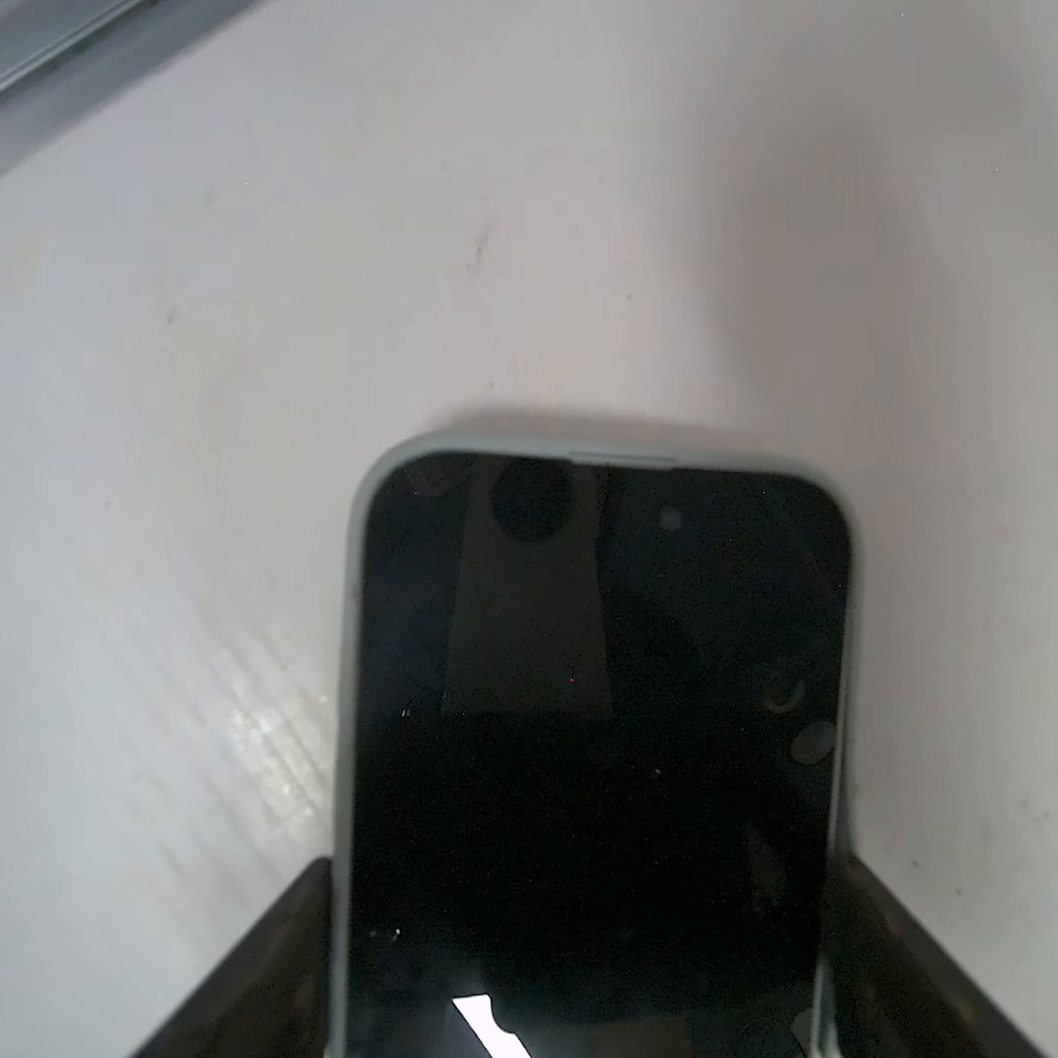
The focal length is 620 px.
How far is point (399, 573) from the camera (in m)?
0.079
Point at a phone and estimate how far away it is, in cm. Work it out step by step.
Location: (493, 930)
Edge pixels: (338, 764), (838, 788)
Size in pixels = √((838 − 338)² + (788 − 764)²) = 501 px
True size ≈ 6.8 cm
Depth = focal length × true size / size in pixels = 620 × 6.8 / 501 = 8.4 cm
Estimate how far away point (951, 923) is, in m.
0.097
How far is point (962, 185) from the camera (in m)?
0.092
